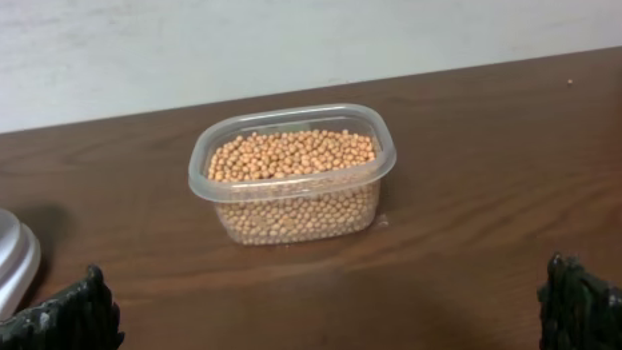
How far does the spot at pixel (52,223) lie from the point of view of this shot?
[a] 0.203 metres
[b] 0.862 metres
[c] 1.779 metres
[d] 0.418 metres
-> [d] 0.418 metres
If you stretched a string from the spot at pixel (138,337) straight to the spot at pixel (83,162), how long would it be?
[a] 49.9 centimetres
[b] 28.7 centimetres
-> [b] 28.7 centimetres
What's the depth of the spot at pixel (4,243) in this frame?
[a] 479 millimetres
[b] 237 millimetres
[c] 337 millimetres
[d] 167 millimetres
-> [c] 337 millimetres
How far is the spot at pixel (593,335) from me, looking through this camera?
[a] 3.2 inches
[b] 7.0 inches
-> [a] 3.2 inches
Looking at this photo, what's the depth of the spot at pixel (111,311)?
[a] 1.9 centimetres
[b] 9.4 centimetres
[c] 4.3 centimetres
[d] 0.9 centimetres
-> [b] 9.4 centimetres
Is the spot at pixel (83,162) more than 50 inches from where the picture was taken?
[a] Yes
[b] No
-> [b] No
